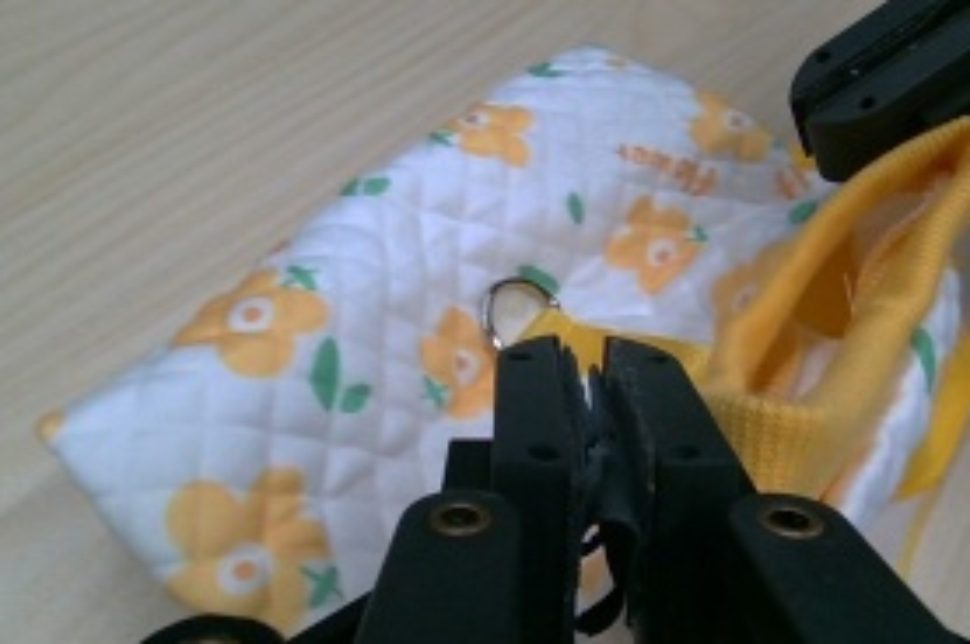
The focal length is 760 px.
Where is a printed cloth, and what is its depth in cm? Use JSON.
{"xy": [604, 187], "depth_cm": 20.4}
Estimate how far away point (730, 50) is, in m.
0.300
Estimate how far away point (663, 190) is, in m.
0.212
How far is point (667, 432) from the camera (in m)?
0.081
